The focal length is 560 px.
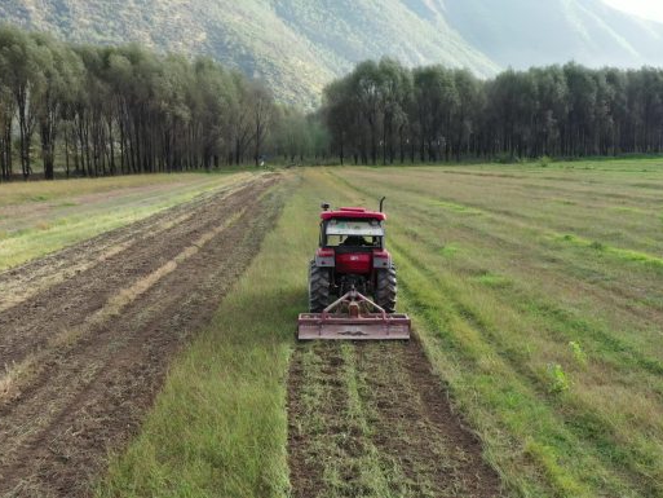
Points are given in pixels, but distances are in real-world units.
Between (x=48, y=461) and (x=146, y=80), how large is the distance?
77.3m

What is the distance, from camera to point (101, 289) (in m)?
13.3

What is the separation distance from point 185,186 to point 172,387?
159ft

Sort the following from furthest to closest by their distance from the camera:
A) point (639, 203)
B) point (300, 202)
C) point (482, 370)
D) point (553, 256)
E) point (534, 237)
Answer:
point (300, 202) → point (639, 203) → point (534, 237) → point (553, 256) → point (482, 370)

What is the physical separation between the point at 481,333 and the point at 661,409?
3340mm

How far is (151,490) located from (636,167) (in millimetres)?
69511

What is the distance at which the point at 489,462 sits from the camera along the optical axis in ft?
18.3

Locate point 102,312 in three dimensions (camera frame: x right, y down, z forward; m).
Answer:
(-4.50, 1.25, 11.16)

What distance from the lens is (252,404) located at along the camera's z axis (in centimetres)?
680

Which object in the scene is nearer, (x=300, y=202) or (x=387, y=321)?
(x=387, y=321)

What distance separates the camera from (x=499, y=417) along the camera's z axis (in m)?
6.47

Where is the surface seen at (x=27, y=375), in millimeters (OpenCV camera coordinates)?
(-4265, 1780, 7987)

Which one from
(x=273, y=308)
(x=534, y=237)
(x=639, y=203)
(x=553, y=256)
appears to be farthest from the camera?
(x=639, y=203)

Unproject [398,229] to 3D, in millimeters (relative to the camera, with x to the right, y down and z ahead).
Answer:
(2768, -796, 23038)

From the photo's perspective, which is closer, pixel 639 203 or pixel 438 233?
pixel 438 233

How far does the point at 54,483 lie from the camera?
532cm

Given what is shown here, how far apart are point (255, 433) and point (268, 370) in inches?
73.4

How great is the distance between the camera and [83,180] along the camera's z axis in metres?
59.4

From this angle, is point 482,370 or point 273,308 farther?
point 273,308

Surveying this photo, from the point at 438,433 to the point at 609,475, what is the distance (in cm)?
172

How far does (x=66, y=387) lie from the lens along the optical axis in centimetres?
755

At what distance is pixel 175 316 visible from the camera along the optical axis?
11031 mm

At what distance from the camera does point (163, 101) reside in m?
77.0
